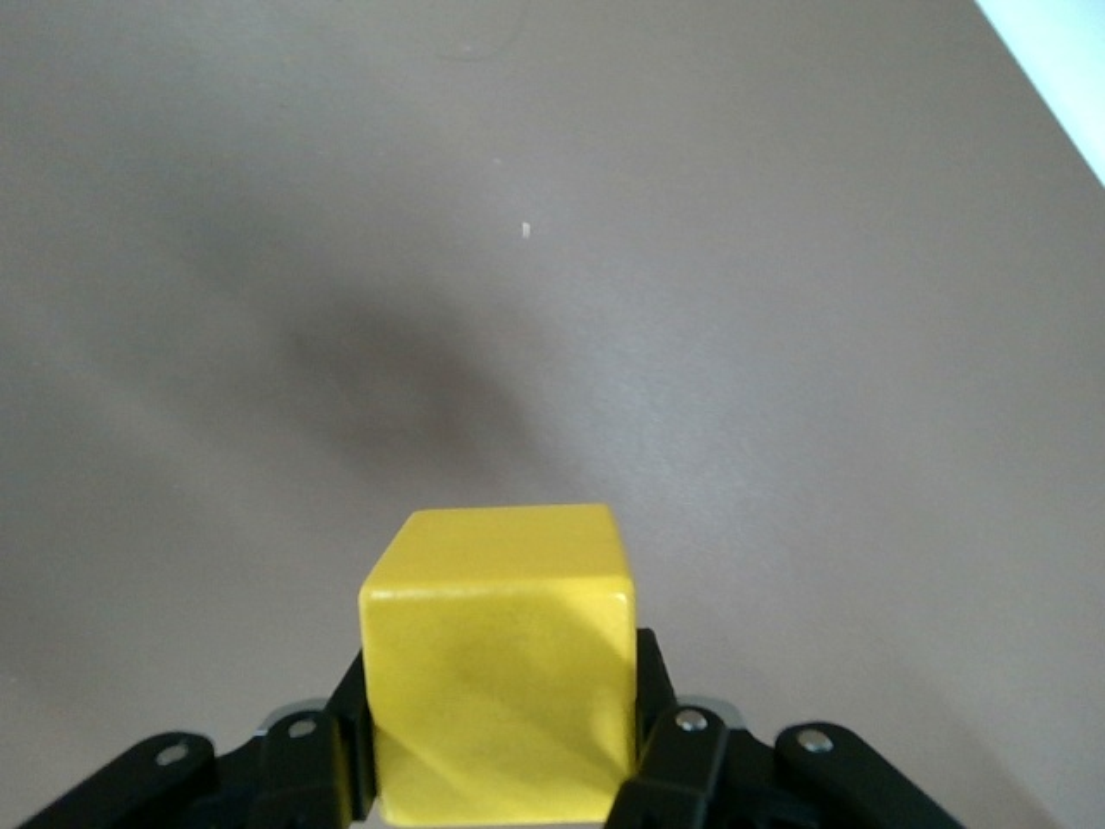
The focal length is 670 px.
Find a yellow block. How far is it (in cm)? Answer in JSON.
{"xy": [501, 626], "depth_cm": 11.8}
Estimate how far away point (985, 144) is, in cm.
28.8
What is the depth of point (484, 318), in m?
0.283
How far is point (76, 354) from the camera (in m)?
0.275
